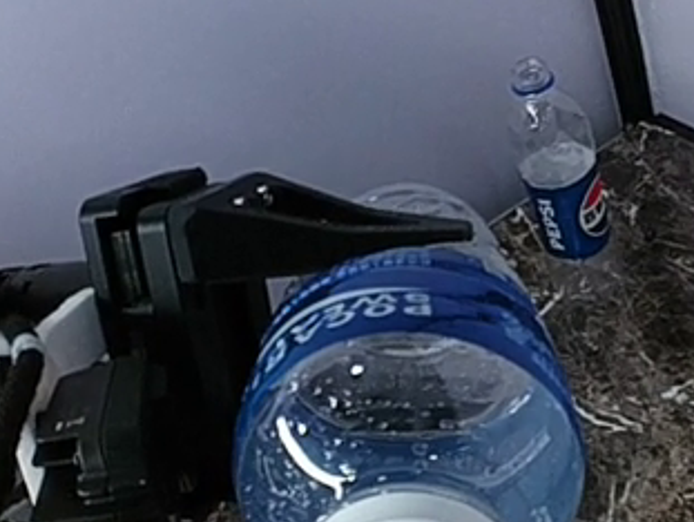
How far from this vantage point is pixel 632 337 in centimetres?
59.7

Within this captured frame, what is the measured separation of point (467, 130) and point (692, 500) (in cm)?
43.7

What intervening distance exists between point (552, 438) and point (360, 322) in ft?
0.127

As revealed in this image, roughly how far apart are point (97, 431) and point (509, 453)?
0.073 metres

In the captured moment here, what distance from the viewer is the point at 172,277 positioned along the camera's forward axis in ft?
0.641

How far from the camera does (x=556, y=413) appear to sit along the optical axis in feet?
0.414

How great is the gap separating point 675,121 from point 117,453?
2.544 ft

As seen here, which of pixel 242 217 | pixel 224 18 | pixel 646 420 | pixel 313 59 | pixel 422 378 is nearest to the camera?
pixel 422 378

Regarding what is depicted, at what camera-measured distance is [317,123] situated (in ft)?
2.283

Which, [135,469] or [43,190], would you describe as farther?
[43,190]

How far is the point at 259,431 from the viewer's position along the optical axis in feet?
0.419

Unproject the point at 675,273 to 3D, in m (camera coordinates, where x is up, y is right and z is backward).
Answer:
(-0.014, 0.284, -0.623)

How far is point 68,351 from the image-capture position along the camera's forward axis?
0.595 feet

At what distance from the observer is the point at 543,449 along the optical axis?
12.3cm

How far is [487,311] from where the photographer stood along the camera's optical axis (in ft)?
0.449

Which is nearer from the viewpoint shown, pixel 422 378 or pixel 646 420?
pixel 422 378

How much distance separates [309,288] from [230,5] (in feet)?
1.678

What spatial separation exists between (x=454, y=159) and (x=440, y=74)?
0.096 m

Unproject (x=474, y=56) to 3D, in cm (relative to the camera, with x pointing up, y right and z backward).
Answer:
(20.2, 12.5, -73.0)

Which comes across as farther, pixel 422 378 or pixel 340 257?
pixel 340 257

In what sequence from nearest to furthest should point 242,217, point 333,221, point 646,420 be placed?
point 242,217, point 333,221, point 646,420

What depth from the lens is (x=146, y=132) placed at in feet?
2.080

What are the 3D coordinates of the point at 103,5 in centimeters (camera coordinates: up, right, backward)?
(20.0, -19.8, -56.8)
